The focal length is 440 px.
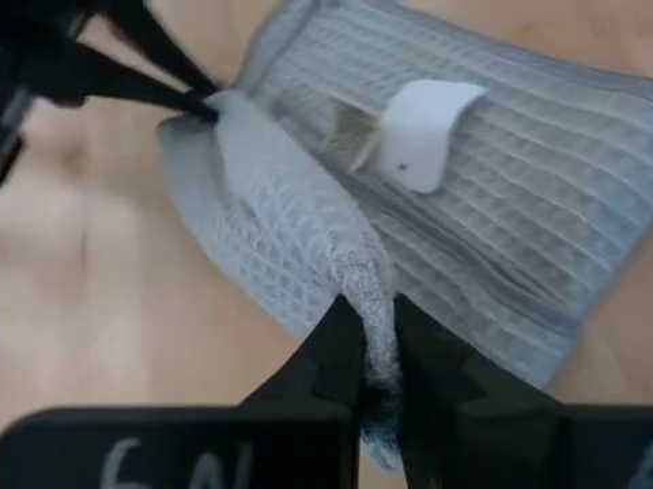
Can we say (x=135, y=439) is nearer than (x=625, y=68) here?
Yes

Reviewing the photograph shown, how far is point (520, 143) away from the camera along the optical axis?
0.148 meters

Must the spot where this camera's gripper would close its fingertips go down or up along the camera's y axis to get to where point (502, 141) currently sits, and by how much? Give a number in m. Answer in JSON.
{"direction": "up", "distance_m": 0.054}

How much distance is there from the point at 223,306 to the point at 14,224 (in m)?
0.260

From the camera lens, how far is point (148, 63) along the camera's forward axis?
224 millimetres

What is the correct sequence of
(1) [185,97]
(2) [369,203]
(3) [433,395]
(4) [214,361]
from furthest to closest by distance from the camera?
(1) [185,97], (4) [214,361], (2) [369,203], (3) [433,395]

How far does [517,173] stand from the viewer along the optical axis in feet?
0.474

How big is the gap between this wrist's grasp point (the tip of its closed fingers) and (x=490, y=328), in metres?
0.046

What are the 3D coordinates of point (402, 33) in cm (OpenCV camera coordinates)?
(3.3, -9.2, 19.1)

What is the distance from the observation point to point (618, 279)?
12.5 cm

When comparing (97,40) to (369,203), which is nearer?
(369,203)

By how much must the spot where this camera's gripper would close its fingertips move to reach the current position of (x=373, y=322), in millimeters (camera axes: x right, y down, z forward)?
(-4, -3, -22)

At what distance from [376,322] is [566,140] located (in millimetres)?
98

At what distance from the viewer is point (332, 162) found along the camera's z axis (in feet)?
0.625

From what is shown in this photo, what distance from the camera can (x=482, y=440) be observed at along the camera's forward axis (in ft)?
0.179

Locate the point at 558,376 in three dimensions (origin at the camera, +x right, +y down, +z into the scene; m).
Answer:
(0.067, 0.039, 0.126)

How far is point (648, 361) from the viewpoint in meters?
0.117

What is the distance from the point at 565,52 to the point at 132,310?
0.235 m

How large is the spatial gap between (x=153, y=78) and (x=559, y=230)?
0.654 ft

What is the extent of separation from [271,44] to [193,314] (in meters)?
0.146

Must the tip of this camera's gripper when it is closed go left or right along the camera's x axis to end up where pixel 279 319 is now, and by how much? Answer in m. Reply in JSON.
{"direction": "left", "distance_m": 0.032}

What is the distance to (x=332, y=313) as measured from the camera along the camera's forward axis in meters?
0.092

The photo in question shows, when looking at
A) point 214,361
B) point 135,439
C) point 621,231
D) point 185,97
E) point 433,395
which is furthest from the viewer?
point 185,97

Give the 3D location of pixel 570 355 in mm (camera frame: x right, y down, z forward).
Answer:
(71, 32, 126)

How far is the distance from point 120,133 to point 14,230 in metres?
0.135

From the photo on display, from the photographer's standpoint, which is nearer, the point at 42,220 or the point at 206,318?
the point at 206,318

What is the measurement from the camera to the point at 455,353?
0.233 ft
